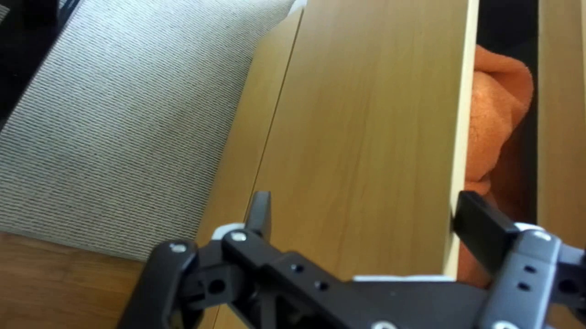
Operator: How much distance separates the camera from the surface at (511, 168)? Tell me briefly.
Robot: I'd estimate 0.275 m.
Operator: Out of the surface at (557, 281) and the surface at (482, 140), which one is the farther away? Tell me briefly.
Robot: My answer is the surface at (482, 140).
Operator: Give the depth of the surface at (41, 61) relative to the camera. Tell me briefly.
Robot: About 0.552 m.
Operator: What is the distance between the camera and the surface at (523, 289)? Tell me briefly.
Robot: 0.082 m, roughly.
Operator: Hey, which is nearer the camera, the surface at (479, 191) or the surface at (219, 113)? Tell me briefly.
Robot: The surface at (479, 191) is nearer.
